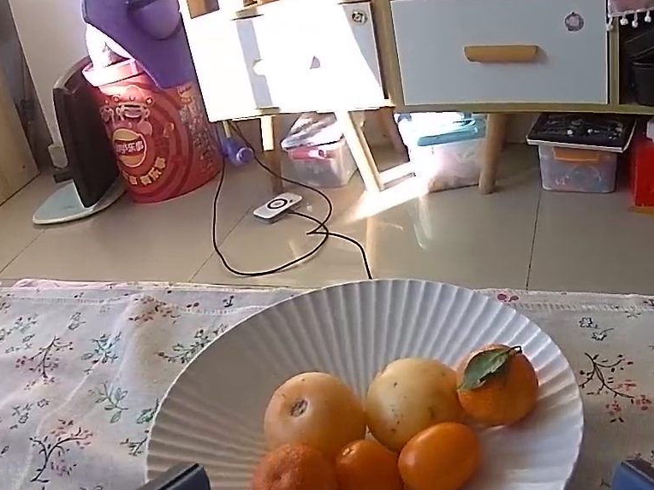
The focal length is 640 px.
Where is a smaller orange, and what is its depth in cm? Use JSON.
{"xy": [365, 467], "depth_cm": 27.6}
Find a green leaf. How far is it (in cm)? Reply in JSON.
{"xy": [489, 363], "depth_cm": 28.4}
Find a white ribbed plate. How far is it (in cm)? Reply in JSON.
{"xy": [346, 332], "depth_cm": 36.7}
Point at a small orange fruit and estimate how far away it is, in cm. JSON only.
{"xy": [294, 487], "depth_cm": 25.8}
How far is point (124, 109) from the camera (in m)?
1.246
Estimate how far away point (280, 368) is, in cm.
35.2
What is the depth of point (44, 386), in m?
0.404
